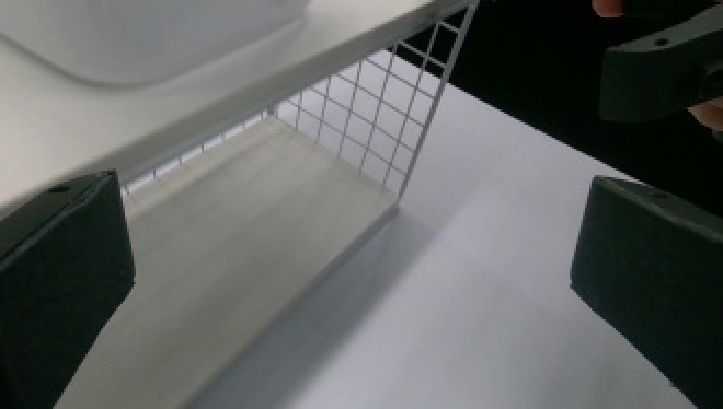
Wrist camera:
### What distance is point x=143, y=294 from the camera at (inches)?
around 11.8 inches

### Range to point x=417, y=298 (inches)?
around 14.3 inches

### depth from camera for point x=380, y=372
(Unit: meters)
around 0.315 meters

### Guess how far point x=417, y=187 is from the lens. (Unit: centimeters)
around 45.0 centimeters

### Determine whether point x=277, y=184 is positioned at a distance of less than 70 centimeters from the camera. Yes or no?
yes

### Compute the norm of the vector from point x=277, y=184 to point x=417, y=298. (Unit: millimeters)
around 146 millimeters

